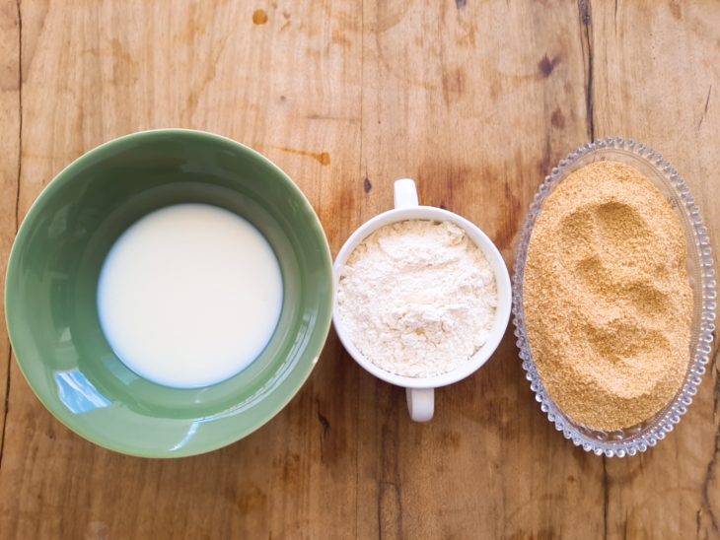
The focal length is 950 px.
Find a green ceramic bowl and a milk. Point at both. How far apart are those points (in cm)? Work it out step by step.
Green ceramic bowl: pixel (82, 253), depth ≈ 53.5 cm
Milk: pixel (188, 295), depth ≈ 53.4 cm
Offset across the image ≈ 6.5 cm
Depth offset = 53.5 - 53.4 = 0.1 cm
Straight-line distance = √(offset across the image² + depth offset²) = √(6.5² + 0.1²) = 6.5 cm
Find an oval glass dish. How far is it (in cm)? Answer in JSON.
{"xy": [696, 280], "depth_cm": 58.9}
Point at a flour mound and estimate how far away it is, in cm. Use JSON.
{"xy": [418, 297], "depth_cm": 54.9}
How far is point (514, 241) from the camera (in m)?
0.591
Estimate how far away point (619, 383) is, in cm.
56.3
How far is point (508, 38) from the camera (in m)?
0.602
